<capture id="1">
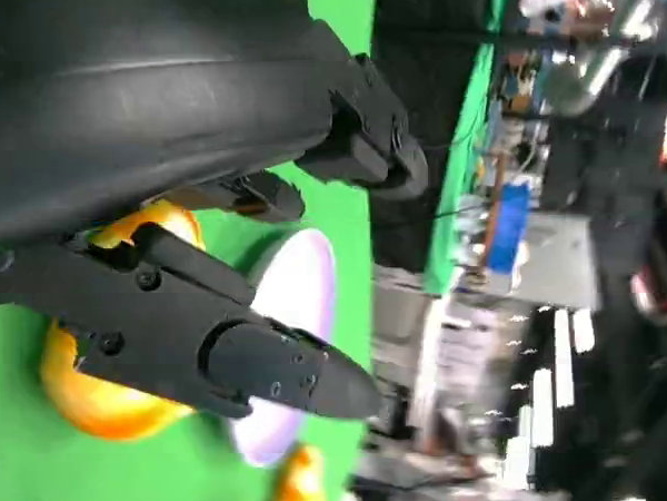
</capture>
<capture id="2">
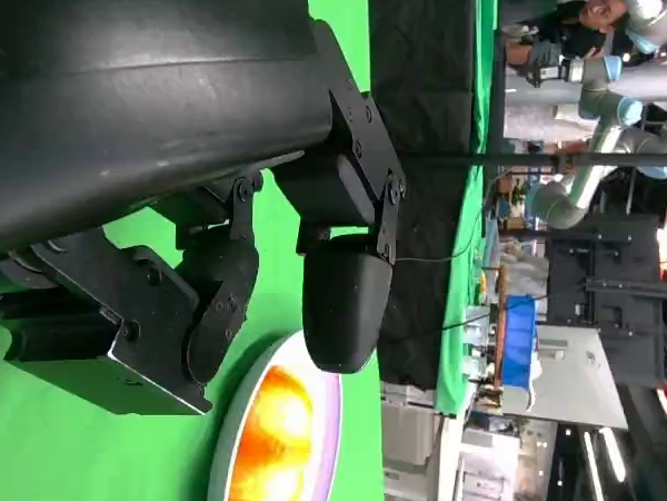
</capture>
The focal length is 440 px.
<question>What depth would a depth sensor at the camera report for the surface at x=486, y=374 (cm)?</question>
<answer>113 cm.</answer>
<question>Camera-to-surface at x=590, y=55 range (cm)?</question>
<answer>141 cm.</answer>
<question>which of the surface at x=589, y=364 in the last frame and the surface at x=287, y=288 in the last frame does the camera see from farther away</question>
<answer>The surface at x=589, y=364 in the last frame.</answer>
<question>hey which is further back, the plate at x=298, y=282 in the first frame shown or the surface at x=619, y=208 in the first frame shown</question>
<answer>The surface at x=619, y=208 in the first frame shown.</answer>
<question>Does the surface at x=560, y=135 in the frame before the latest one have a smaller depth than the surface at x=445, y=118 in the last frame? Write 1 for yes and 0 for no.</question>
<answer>0</answer>
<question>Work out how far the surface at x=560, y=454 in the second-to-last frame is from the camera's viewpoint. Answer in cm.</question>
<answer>448 cm.</answer>
